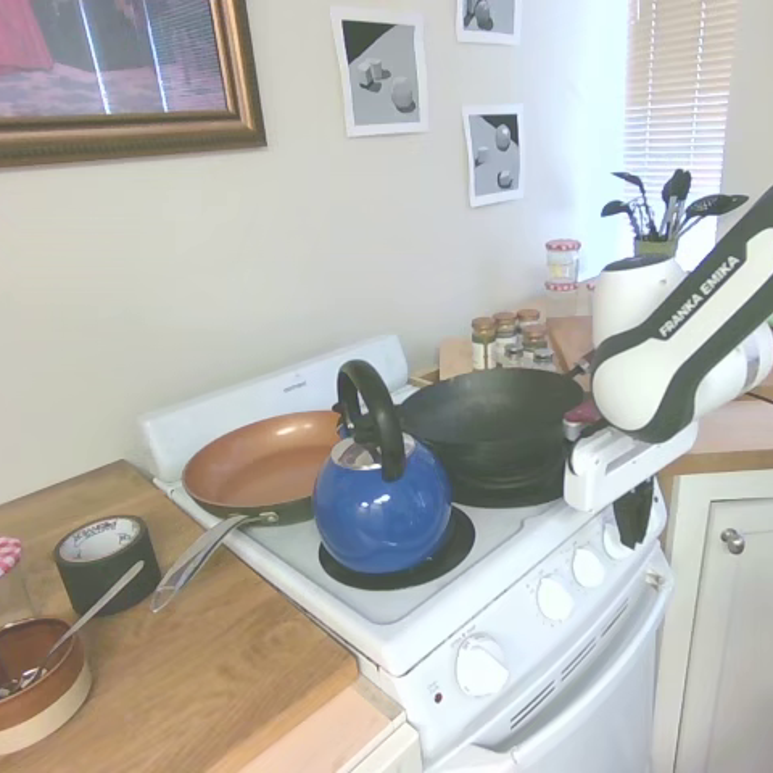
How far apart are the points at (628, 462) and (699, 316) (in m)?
0.261
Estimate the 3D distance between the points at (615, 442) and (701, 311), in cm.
23.0
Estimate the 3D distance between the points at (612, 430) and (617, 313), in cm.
13.3
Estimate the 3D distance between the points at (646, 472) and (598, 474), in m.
0.088
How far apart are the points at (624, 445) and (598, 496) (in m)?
0.061
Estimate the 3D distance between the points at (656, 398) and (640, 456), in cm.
20.8
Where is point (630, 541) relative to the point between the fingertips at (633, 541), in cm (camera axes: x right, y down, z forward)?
-0.8, -0.3, -1.3
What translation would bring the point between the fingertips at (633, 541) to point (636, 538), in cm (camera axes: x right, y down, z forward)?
-0.2, -0.8, -1.8
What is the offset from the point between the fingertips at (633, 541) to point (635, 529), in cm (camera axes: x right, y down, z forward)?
-0.6, -2.1, -2.6
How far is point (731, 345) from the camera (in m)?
0.457
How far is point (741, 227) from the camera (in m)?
0.427
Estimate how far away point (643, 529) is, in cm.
75.3
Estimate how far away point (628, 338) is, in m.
0.515
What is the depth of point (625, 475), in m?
0.687
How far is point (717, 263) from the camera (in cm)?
44.3
